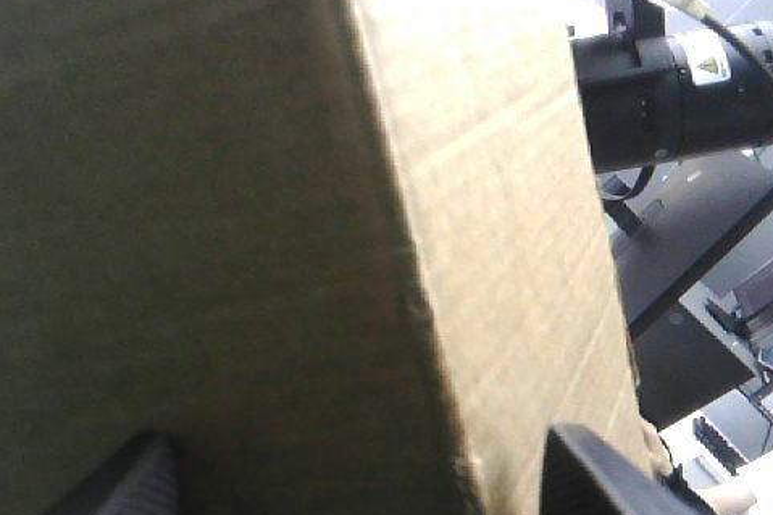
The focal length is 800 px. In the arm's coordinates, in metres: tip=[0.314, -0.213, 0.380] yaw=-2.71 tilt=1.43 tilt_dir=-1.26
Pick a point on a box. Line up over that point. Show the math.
Box: pixel (242, 191)
Where the gripper would land: (363, 486)
Gap right in the image ≈ -0.041 m
Gap up in the image ≈ 0.007 m
Image right, in the arm's axes = (cos(yaw), sin(yaw)) = (cos(-2.71), sin(-2.71)) = (-0.908, -0.418)
Image up, in the arm's axes = (-sin(yaw), cos(yaw)) = (0.418, -0.908)
Move = gap right × image right + gap up × image up = -0.041 × (-0.908, -0.418) + 0.007 × (0.418, -0.908) = (0.040, 0.011) m
Goal = tip + move = (0.314, -0.213) + (0.040, 0.011) = (0.354, -0.202) m
Distance to move = √(0.040² + 0.011²) = 0.041 m
Already lined up (within 0.02 m)? 0.041 ≥ 0.02, so no
